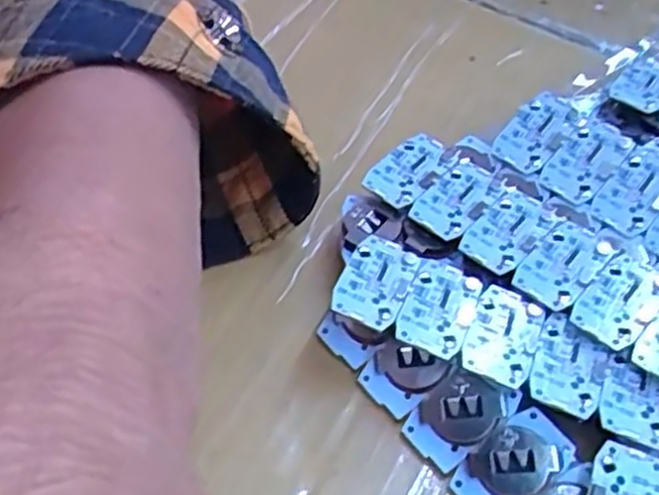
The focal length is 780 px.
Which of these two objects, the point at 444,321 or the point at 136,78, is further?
the point at 444,321

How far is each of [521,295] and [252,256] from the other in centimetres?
8.0

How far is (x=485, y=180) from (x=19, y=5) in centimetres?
13.8

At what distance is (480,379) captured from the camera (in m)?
0.199

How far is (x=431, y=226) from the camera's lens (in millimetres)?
229

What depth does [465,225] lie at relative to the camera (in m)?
0.227

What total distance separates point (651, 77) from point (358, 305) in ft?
0.483

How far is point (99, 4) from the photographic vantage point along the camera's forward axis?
0.182 meters

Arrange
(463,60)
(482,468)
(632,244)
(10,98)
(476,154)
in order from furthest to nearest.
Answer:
(463,60)
(476,154)
(632,244)
(482,468)
(10,98)

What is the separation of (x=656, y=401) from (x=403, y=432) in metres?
0.064

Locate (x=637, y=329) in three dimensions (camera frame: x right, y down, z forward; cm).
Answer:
(8.1, 2.2, 20.4)

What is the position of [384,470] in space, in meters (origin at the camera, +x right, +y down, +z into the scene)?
(0.015, 0.059, 0.206)

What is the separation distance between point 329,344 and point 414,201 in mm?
50

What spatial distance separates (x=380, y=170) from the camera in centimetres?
23.8

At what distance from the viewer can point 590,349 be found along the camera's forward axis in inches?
8.01

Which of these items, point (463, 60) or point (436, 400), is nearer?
point (436, 400)

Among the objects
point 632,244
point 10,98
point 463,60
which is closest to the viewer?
point 10,98

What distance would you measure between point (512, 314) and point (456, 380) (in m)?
0.024

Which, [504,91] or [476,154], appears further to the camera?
[504,91]

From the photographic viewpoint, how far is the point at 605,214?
234mm

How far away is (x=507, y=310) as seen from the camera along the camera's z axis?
0.210m

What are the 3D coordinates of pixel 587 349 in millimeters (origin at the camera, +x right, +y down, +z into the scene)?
(67, 27, 203)

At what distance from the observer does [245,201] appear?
0.244 m
